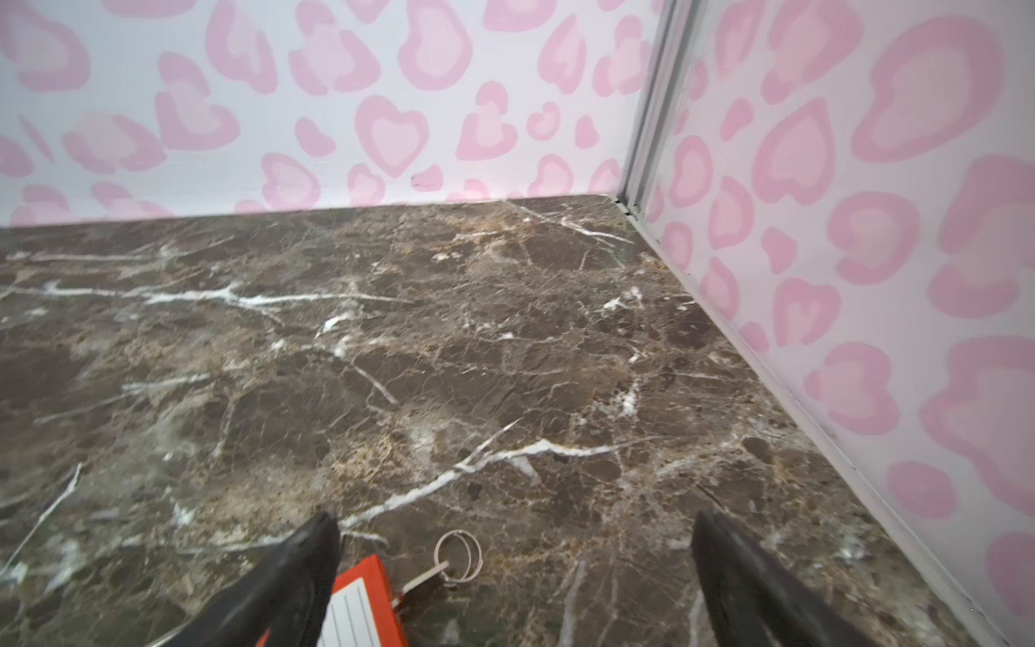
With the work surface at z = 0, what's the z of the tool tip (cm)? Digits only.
9.3

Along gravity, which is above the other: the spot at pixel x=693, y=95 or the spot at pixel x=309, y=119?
spot at pixel x=693, y=95

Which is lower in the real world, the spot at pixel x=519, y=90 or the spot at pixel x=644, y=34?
spot at pixel x=519, y=90

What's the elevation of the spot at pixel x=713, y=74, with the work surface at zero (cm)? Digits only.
12.3

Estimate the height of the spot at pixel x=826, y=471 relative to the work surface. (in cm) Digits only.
0.0

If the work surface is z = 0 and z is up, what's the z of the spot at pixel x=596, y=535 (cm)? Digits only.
0.0

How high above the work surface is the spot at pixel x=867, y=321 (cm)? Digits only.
3.2

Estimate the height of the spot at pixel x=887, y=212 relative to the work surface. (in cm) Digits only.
9.3

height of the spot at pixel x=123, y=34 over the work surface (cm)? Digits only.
12.9

